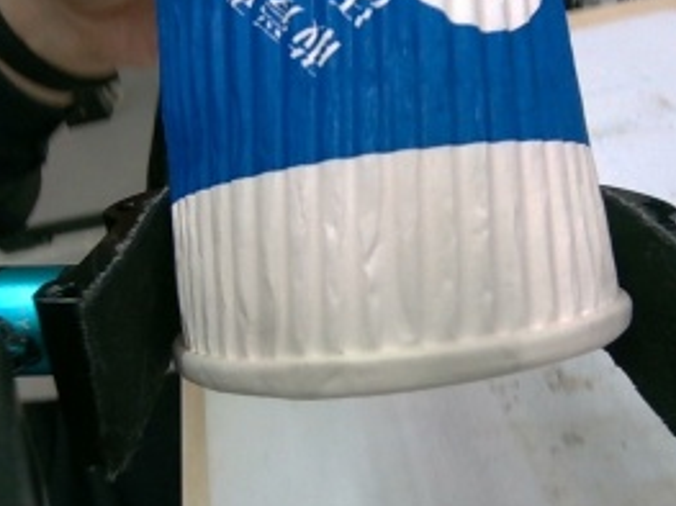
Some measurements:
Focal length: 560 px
1. Need the farther of the spot at pixel (168, 34) and the spot at pixel (183, 502) from the camera.
the spot at pixel (183, 502)
2. Judging from the image, how far is the spot at pixel (273, 47) from the spot at pixel (548, 188)?
41 millimetres
3. For this image, is the spot at pixel (548, 188) less than 200 millimetres away from the camera? (yes/no)
yes
4. What depth would a depth sensor at the camera report for the spot at pixel (307, 62)?
70 millimetres
5. How far is the spot at pixel (404, 265) to the spot at pixel (183, 502)?
226 millimetres
6. Estimate the camera's range to the spot at pixel (404, 265).
69 millimetres
7. what depth is the spot at pixel (273, 47) at
71 millimetres
8. Give me the range from the camera to the spot at pixel (566, 265).
74 millimetres
